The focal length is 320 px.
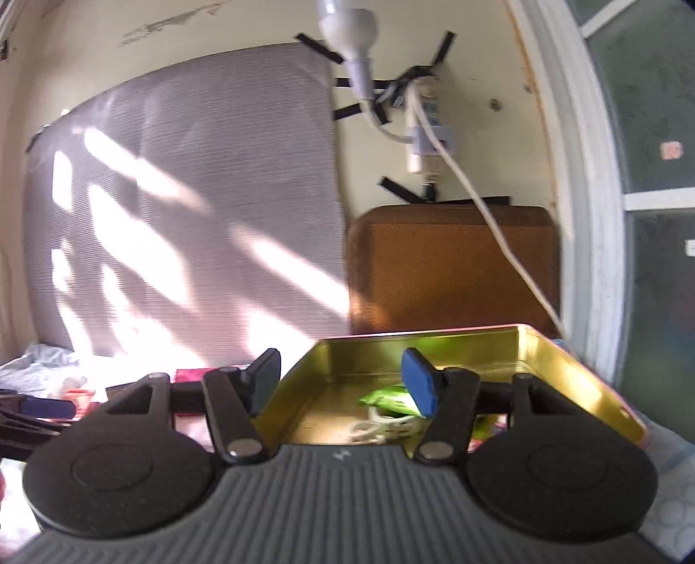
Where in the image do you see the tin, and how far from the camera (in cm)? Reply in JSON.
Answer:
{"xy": [578, 369], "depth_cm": 24.3}

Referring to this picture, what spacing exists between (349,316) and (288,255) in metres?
0.126

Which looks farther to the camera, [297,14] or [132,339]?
[132,339]

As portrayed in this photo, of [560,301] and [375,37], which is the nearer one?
[375,37]

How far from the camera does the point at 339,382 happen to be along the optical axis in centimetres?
43.6

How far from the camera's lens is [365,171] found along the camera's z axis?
1.502ft

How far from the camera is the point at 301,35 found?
43.0 centimetres

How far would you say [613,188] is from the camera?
1.020 ft

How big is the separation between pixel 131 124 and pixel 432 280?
57.6 centimetres

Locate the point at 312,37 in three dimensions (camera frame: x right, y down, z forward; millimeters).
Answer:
(-49, -407, 431)

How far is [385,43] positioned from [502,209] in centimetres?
33.5

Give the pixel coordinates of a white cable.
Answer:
(478, 204)

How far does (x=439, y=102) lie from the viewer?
44.1cm

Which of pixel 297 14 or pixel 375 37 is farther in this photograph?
pixel 297 14

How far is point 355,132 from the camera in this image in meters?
0.451

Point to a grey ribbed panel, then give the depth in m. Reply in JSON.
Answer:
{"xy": [196, 195], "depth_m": 0.461}

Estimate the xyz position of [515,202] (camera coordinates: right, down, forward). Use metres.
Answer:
(0.279, -0.124, 0.458)

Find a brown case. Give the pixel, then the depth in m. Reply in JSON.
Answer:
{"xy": [452, 269], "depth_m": 0.445}

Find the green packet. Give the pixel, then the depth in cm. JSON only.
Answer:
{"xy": [389, 397], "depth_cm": 30.8}

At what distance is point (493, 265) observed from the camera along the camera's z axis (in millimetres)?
442

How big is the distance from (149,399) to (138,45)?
0.708 meters

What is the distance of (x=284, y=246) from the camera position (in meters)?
0.469
